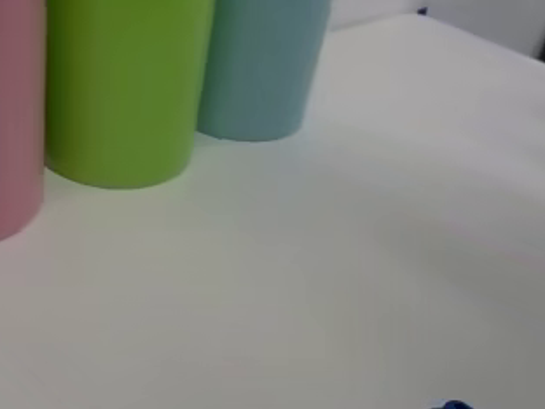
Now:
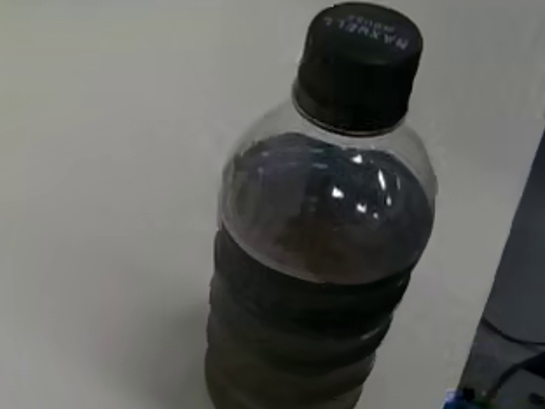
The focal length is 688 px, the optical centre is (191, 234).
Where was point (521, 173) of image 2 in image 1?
out of view
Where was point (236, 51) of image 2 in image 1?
[361, 318]
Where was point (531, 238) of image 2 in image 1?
out of view
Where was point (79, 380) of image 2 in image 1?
out of view
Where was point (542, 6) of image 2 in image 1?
out of view
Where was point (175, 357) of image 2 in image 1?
out of view
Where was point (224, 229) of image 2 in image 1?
out of view
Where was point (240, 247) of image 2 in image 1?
out of view
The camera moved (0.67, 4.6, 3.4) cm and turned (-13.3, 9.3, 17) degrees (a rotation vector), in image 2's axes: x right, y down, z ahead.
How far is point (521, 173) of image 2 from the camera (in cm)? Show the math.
Match in image 1: out of view, so can't triangulate
Estimated depth ≈ 41.1 cm
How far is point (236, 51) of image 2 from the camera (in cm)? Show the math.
Match in image 1: (361, 318)
Lens distortion: small
With the camera's turn undone = (361, 318) rotated by (13.3, -9.3, -17) degrees = (241, 123)
Shift in y = 123 - 51 = 72 px
Pixels from centre = 123 - 234 = -111 px
Depth = (focal length × move down - pixels from centre × move ahead) / shift = (688 × 4.6 - (-111) × 3.4) / 72 = (3164.8 - (-377.4)) / 72 = 3542.2 / 72 = 49.2 cm
